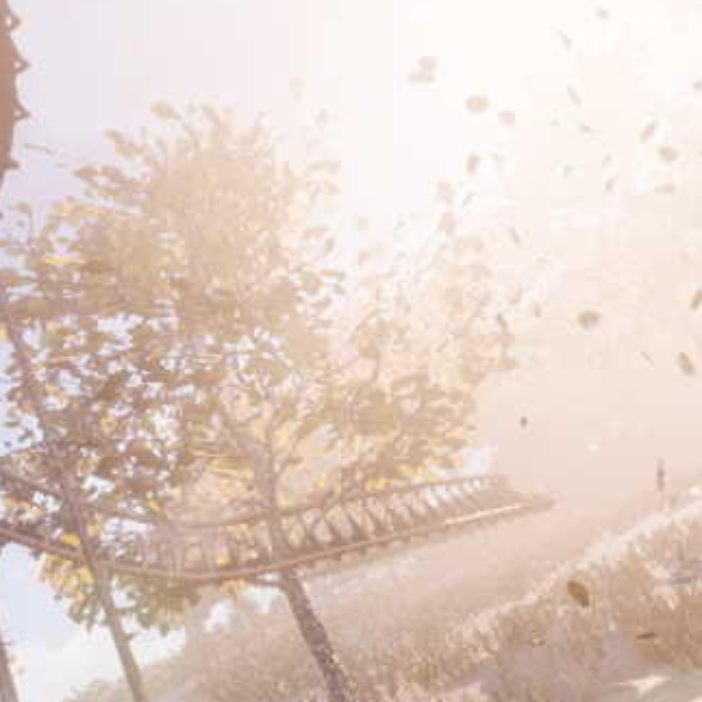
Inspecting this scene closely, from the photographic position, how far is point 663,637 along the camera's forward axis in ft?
62.0

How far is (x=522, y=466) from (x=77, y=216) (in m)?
63.8

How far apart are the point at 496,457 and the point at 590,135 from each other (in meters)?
39.4

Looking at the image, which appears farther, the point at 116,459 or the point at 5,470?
the point at 5,470

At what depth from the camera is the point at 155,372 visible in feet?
49.7

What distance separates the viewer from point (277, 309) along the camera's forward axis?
48.9 feet

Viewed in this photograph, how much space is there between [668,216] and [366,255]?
30.1 metres

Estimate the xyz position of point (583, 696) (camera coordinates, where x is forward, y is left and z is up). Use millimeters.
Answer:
(18401, -5970, -9120)

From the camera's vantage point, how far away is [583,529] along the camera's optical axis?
157 ft

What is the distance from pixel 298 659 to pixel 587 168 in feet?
115

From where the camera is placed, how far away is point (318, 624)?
18.4 meters

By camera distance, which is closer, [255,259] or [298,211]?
[255,259]

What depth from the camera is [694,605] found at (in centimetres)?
1998

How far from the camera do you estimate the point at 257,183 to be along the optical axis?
68.0 feet

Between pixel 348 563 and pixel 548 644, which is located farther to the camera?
pixel 348 563

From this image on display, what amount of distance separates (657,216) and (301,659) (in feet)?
107

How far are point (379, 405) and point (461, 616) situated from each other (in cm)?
2263

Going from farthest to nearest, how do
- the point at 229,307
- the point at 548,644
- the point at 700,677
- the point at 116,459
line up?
the point at 548,644
the point at 700,677
the point at 116,459
the point at 229,307

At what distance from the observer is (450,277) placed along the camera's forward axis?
19.3m

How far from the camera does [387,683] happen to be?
26.7m

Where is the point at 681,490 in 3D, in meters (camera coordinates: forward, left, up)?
(41.98, -18.38, -8.18)

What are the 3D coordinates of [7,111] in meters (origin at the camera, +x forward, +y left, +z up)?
(11.30, 5.74, 3.94)

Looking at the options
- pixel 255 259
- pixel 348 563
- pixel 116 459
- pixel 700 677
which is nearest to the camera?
pixel 116 459
